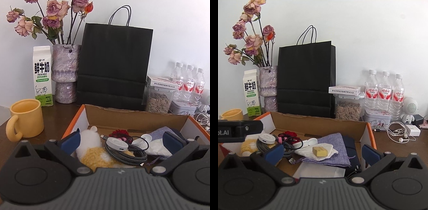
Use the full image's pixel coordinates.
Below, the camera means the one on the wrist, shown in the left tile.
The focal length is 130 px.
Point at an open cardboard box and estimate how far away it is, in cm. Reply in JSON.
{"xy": [136, 119], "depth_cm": 36.9}
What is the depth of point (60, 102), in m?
0.502
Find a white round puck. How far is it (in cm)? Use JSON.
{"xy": [118, 143], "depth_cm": 22.2}
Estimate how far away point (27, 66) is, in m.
0.539
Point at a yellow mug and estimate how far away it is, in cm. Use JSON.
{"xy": [26, 118], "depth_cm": 25.3}
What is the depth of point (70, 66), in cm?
44.8
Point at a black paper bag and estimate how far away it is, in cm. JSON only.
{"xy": [115, 64], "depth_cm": 45.3}
